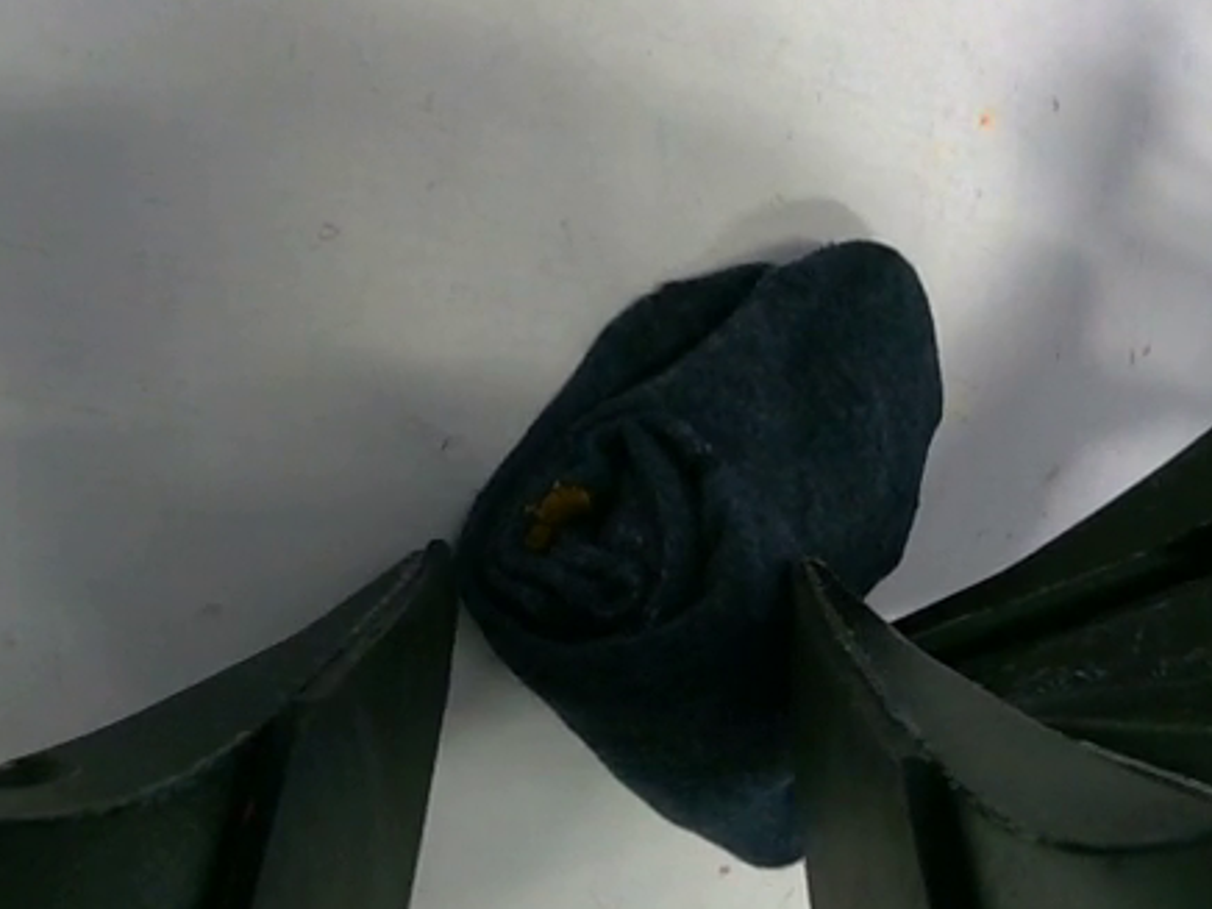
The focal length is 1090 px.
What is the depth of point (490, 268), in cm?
14.4
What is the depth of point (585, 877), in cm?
19.5
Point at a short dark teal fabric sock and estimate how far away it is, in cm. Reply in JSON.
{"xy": [738, 429], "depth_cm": 16.0}
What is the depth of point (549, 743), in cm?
17.8
